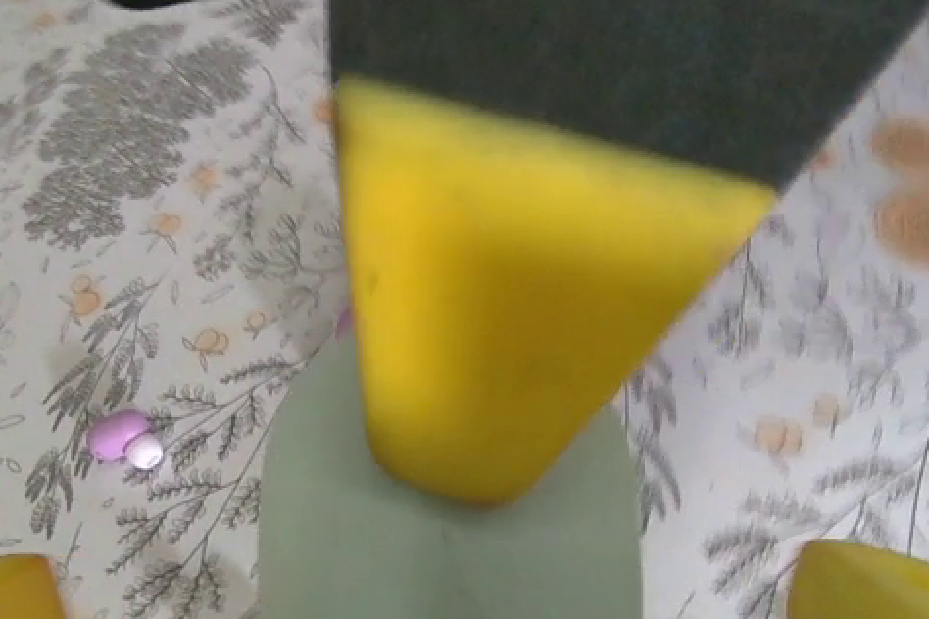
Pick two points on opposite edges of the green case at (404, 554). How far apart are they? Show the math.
True span ≈ 3.9 cm
Edge pixels: (259, 554), (639, 554)
Span in pixels = 639 - 259 = 380 px
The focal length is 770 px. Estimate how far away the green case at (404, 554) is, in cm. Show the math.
Depth = focal length · true span / span in pixels = 770 · 3.9 / 380 = 7.9 cm
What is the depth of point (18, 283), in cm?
32.7
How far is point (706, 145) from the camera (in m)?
0.057
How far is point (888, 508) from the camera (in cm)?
22.5
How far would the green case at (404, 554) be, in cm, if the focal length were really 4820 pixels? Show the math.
Depth = focal length · true span / span in pixels = 4820 · 3.9 / 380 = 49.5 cm
